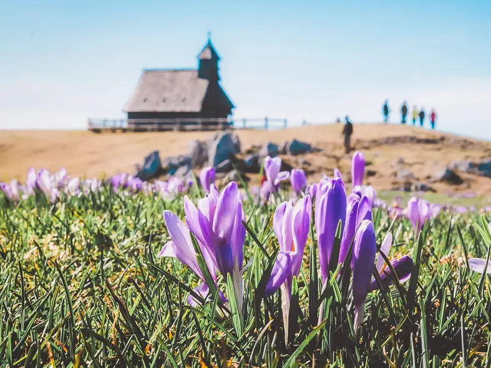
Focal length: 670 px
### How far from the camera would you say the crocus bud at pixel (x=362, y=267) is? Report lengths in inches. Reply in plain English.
The crocus bud at pixel (x=362, y=267) sits 17.8 inches from the camera.

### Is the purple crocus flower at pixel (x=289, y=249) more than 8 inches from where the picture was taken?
yes

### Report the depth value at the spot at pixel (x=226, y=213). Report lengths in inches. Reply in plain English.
From where the picture was taken, the spot at pixel (x=226, y=213) is about 17.8 inches away.

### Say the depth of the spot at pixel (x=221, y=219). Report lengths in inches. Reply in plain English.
The spot at pixel (x=221, y=219) appears at a camera distance of 17.9 inches.

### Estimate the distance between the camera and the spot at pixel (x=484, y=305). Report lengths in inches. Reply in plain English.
The image puts the spot at pixel (x=484, y=305) at a depth of 20.7 inches.

